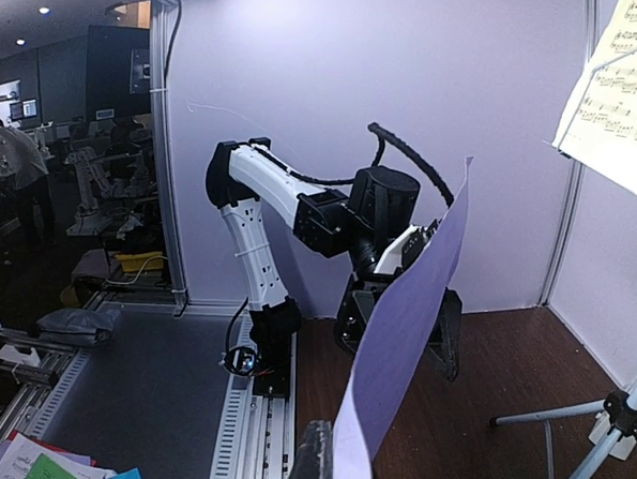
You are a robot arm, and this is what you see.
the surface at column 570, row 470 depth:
16.5 inches.
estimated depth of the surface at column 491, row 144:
29.8 inches.
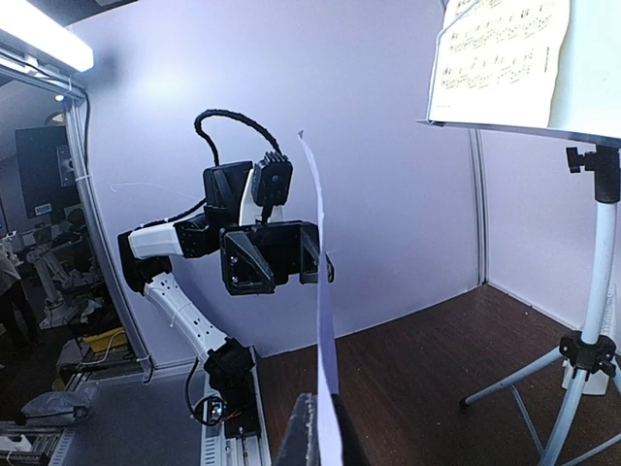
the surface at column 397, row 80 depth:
30.0 inches.
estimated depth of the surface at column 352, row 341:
30.7 inches.
